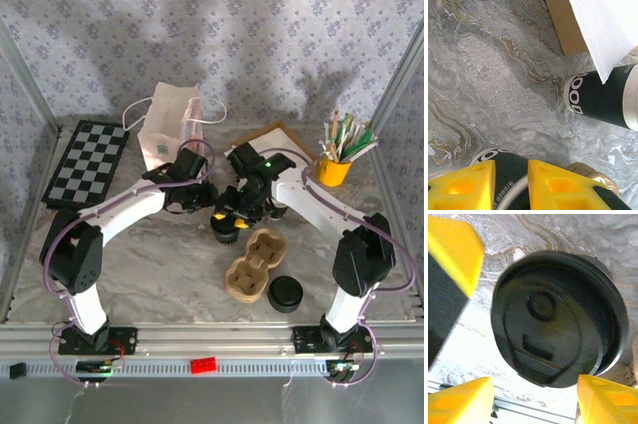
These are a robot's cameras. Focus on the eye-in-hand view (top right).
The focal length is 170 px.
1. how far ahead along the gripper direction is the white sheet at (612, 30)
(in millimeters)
151 millimeters
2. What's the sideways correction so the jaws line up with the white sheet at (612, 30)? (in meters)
Right by 0.118 meters
